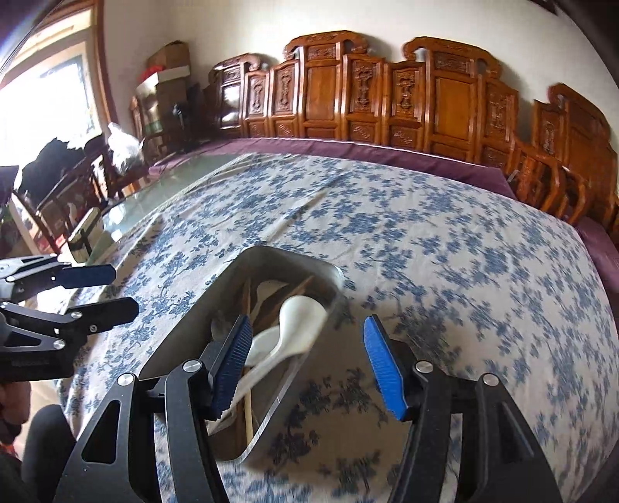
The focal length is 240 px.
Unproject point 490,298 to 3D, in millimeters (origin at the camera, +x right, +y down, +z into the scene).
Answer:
(236, 49, 241)

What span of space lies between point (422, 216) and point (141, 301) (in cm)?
48.0

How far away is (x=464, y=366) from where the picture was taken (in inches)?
7.39

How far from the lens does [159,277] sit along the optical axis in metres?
0.324

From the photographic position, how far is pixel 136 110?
1.194 meters

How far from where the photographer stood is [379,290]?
27.5cm

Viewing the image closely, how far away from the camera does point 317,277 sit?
0.253m

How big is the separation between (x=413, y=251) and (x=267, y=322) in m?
0.223

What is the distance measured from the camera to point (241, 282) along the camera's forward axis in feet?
0.871

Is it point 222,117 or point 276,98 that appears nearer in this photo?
point 276,98

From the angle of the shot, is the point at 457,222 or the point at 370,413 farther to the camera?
the point at 457,222

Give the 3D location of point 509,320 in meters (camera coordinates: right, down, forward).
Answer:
(0.252, 0.074, 0.212)

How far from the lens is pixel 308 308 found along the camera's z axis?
0.693 feet

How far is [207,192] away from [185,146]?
1305 mm

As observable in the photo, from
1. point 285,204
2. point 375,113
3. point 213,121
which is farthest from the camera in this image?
point 213,121

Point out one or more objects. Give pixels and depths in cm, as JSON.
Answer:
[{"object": "metal tray", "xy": [186, 329], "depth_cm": 20.2}, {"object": "tablecloth", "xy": [445, 252], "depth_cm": 31.2}]

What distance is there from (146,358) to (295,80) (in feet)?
4.871

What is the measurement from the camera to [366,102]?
1005 mm
